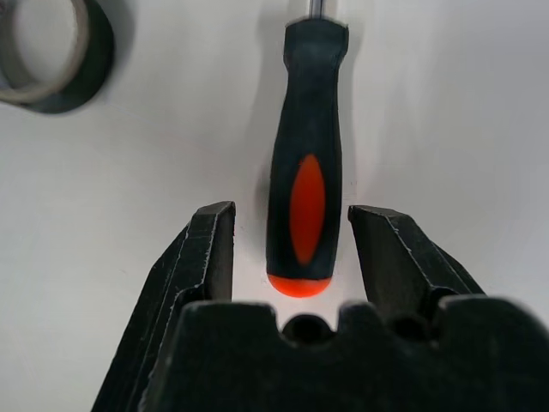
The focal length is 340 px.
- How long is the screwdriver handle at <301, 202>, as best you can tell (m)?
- Around 0.090 m
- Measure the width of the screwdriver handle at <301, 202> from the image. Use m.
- Around 0.022 m
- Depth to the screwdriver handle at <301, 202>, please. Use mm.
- Around 109 mm
